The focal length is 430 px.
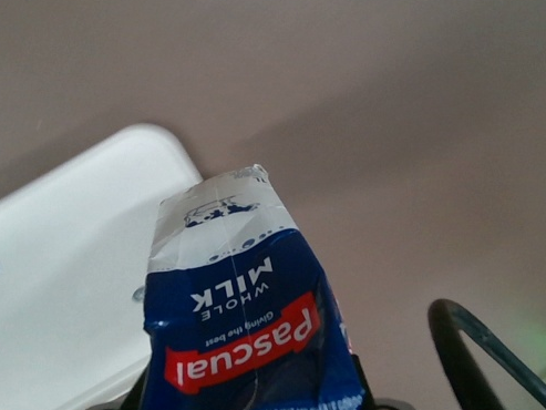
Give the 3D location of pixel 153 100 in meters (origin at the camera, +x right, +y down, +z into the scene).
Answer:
(-0.098, -0.086, 0.356)

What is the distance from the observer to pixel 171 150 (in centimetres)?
36.6

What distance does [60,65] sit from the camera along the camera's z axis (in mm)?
335

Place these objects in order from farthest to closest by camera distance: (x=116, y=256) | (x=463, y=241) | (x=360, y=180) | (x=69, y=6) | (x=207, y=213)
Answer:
(x=463, y=241) > (x=360, y=180) > (x=116, y=256) > (x=69, y=6) > (x=207, y=213)

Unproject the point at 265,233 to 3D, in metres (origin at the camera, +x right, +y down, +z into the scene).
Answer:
(-0.003, 0.012, 0.177)

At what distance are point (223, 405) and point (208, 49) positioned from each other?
29.9 centimetres

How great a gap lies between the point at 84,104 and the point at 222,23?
0.128 meters

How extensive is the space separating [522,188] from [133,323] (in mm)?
428

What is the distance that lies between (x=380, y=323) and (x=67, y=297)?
0.325 meters

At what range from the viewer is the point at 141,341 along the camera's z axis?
1.368ft

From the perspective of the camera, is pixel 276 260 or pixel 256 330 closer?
pixel 256 330

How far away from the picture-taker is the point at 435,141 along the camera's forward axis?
1.376 feet

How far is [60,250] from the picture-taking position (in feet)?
1.228

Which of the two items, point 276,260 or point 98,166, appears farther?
point 98,166

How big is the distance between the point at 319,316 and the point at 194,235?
78 millimetres

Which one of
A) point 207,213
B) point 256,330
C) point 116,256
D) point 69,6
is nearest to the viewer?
point 256,330

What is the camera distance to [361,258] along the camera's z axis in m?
0.446

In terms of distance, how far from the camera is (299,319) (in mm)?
136

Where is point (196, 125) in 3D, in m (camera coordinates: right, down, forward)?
(-0.065, -0.067, 0.369)

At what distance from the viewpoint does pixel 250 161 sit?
15.31 inches

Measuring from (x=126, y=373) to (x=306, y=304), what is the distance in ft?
1.156

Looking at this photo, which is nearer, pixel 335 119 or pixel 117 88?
pixel 117 88

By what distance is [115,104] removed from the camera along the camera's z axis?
35.1 centimetres
